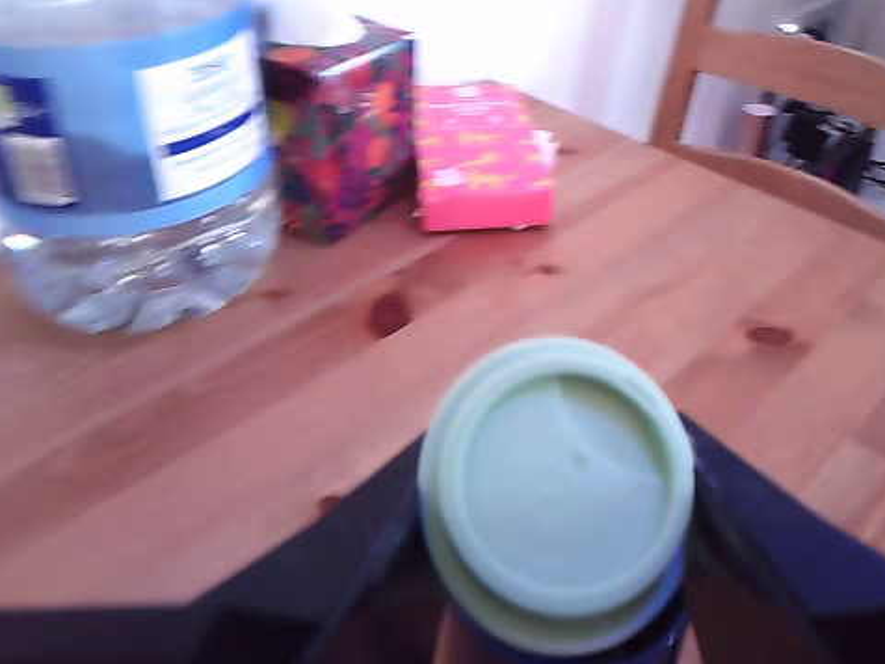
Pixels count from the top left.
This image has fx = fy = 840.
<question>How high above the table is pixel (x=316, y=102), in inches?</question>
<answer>4.1 in</answer>
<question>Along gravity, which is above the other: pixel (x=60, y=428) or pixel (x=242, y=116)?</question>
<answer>pixel (x=242, y=116)</answer>
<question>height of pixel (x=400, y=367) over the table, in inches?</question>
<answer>0.0 in</answer>
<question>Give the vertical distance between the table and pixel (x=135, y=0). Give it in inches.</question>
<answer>7.4 in</answer>
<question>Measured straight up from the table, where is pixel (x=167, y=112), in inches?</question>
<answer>5.5 in</answer>
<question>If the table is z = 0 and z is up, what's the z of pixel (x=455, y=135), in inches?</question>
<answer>1.4 in</answer>
